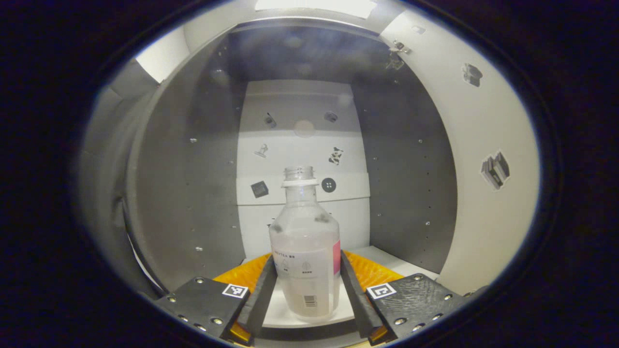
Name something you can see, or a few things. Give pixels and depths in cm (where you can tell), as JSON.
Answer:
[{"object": "clear plastic bottle", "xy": [304, 227]}, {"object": "grey cabinet", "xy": [194, 193], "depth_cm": 17.3}, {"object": "cabinet door", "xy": [483, 208]}]

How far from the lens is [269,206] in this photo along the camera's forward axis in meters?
0.390

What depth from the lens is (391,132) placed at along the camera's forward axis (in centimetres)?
30.8

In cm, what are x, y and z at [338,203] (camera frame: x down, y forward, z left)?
(8.8, 41.3, -8.3)

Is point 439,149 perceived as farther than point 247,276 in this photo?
Yes

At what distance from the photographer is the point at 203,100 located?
17.8 centimetres

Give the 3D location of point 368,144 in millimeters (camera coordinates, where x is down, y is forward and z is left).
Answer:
(-104, 420, -175)

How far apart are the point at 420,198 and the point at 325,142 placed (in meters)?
0.308

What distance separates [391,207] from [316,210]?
0.923 ft

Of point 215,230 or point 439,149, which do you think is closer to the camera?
point 439,149

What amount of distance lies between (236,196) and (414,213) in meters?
0.421

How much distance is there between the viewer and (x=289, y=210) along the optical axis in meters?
0.118

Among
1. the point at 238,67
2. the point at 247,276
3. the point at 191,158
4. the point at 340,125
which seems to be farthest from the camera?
the point at 340,125

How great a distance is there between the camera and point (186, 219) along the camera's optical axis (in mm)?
145

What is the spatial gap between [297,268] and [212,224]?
199 mm

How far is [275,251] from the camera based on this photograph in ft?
0.353

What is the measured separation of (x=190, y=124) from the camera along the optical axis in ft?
0.510

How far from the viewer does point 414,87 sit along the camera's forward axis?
195mm
